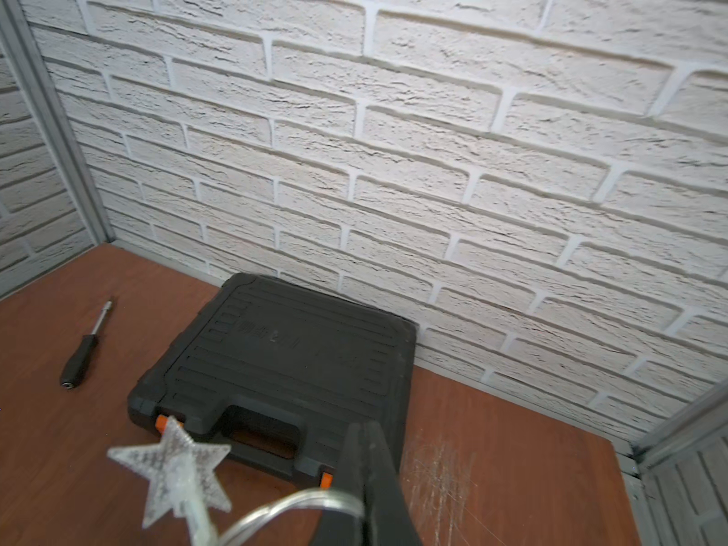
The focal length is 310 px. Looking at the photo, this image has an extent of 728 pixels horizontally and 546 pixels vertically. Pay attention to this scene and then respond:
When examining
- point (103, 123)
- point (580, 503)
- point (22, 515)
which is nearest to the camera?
point (22, 515)

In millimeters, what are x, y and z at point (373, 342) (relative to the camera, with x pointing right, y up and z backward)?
(16, -109, -519)

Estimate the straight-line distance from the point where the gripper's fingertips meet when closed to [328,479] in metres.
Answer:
0.33

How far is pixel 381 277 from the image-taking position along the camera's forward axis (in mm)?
522

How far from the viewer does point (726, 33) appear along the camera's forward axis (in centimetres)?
26.2

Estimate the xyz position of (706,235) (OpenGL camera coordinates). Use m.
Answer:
(0.395, 0.040, -0.351)

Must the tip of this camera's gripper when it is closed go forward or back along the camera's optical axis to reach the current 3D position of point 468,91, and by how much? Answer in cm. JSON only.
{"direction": "forward", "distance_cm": 24.1}

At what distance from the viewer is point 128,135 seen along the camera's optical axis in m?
0.56

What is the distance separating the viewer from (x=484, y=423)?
1.711 feet

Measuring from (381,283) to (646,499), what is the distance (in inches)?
19.99

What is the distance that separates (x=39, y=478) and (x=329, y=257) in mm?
468

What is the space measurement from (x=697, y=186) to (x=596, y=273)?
13.0 cm

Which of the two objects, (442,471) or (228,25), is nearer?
(228,25)

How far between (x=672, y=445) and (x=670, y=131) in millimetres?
457

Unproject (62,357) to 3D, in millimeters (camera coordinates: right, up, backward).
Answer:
(-503, -131, -513)

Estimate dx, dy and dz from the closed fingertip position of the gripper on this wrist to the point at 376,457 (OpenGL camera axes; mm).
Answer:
(2, 5, 17)

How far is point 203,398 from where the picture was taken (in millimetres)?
410

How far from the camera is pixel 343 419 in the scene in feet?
1.36

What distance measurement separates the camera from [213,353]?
46.0cm

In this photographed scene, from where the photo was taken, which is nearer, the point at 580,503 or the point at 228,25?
the point at 228,25

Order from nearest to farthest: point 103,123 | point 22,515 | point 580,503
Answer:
point 22,515 → point 580,503 → point 103,123

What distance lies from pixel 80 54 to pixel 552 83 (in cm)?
69.6

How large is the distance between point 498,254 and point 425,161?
164 mm

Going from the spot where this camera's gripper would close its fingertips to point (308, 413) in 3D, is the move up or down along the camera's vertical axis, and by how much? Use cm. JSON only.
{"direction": "down", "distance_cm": 12.6}

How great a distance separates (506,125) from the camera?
0.35m

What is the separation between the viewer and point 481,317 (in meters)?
0.51
